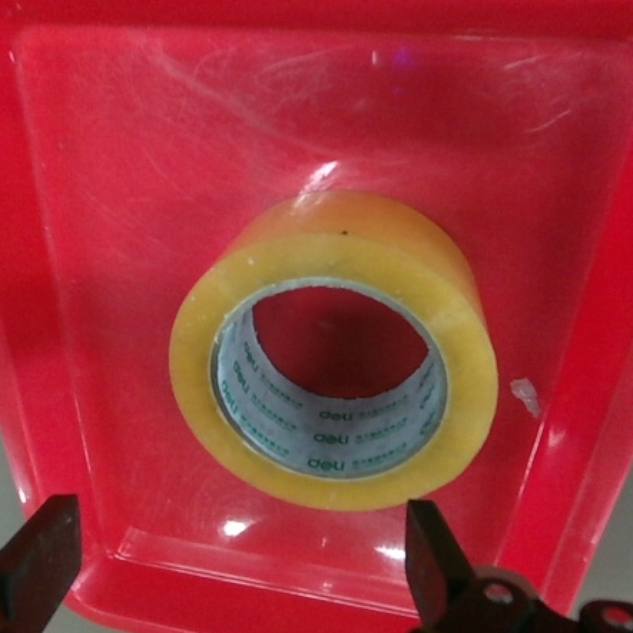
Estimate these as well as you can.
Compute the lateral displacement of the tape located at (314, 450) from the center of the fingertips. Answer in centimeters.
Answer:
Should be 2.3 cm to the right.
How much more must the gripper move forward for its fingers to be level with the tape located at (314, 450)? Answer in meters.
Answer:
The tape located at (314, 450) is 0.054 m ahead.
